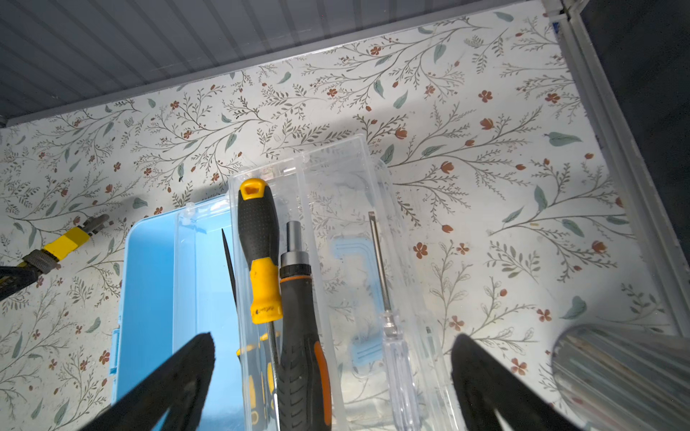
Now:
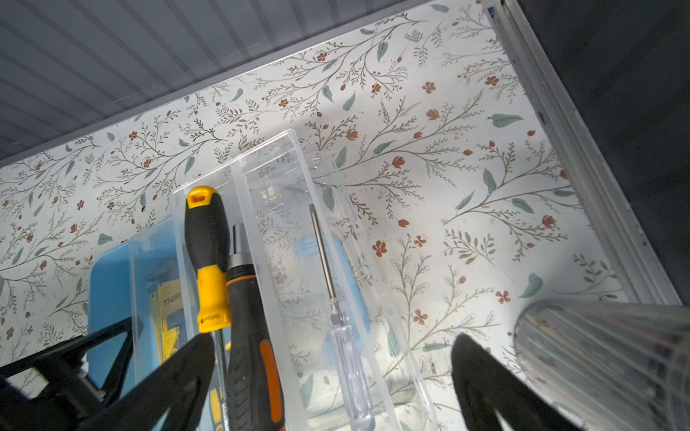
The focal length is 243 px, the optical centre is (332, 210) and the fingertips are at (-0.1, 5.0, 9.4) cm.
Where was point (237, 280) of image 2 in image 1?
[292, 278]
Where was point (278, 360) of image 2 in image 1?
[328, 362]
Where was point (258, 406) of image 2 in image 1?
[313, 407]
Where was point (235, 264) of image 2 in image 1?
[291, 262]
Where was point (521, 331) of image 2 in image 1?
[562, 351]
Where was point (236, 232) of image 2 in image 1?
[290, 229]
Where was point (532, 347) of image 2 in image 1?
[577, 369]
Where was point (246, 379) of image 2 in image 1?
[302, 379]
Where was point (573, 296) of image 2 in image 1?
[618, 325]
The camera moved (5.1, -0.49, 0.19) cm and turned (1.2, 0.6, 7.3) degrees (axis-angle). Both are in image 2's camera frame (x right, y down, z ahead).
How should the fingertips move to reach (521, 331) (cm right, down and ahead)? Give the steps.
In image 1: (562, 351)
Lens distortion: small
Corrected for the turn = (562, 351) rotated by (-1.2, -0.6, -7.3) degrees = (576, 326)
Parallax in x = 576 - 521 = 55 px
Pixels from centre = 576 - 332 = 244 px
Depth = (focal length × move right - pixels from centre × move ahead) / parallax = (243 × 5.1 - 244 × 0.19) / 55 = (1239.3 - 46.36) / 55 = 1192.94 / 55 = 21.7 cm
Right of the camera ≈ 17.0 cm
Down from the camera ≈ 10.2 cm
From the fingertips = (right, down, depth) - fingertips = (17.0, 10.2, 21.7) - (-0.1, 5.0, 9.4) = (17.1, 5.2, 12.3) cm
If I closed now, would that point be between the fingertips? no
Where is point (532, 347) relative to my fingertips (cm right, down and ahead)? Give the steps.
In image 1: (577, 369)
Lens distortion: small
Corrected for the turn = (577, 369) rotated by (-1.2, -0.6, -7.3) degrees = (593, 342)
Parallax in x = 593 - 532 = 61 px
Pixels from centre = 593 - 332 = 261 px
Depth = (focal length × move right - pixels from centre × move ahead) / parallax = (243 × 5.1 - 261 × 0.19) / 61 = (1239.3 - 49.59) / 61 = 1189.71 / 61 = 19.5 cm
Right of the camera ≈ 16.2 cm
Down from the camera ≈ 10.4 cm
From the fingertips = (right, down, depth) - fingertips = (16.2, 10.4, 19.5) - (-0.1, 5.0, 9.4) = (16.3, 5.4, 10.1) cm
If I closed now, would that point be between the fingertips? no
